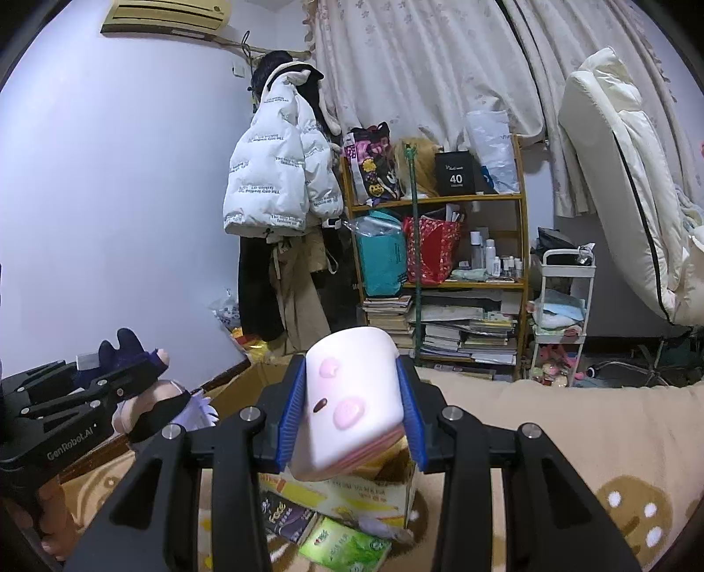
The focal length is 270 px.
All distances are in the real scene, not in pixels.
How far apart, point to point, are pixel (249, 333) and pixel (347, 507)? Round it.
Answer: Approximately 103 centimetres.
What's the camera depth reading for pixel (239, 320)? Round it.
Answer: Approximately 114 centimetres.
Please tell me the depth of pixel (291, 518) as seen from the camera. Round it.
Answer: Approximately 21 centimetres.
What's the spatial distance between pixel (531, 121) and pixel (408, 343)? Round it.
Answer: Approximately 109 centimetres.
